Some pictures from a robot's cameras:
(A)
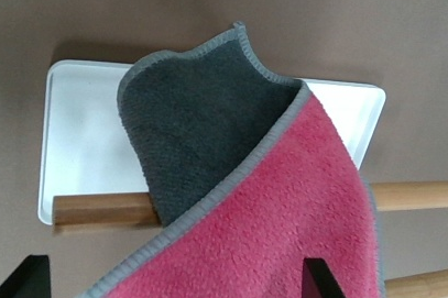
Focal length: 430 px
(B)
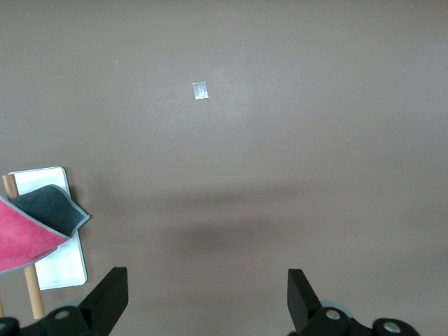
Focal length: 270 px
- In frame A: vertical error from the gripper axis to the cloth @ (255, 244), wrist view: 9 millimetres up
